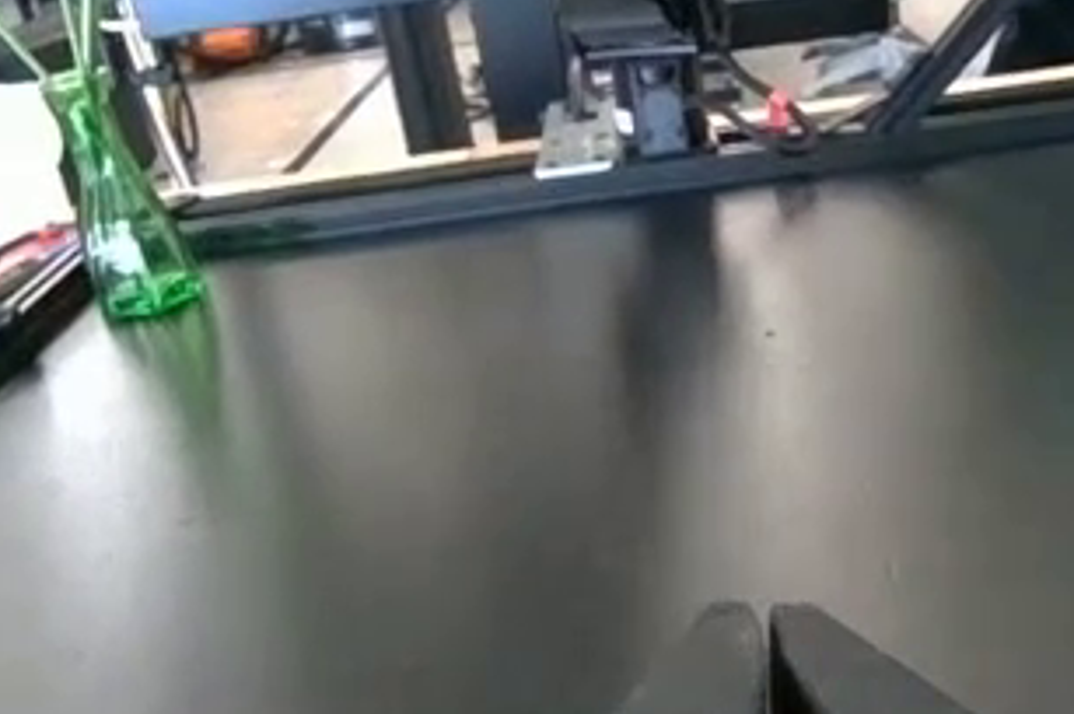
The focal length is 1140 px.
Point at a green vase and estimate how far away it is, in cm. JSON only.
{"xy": [145, 271], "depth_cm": 62.6}
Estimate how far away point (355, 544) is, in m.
0.409
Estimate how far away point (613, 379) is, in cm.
49.2
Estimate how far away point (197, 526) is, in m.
0.433
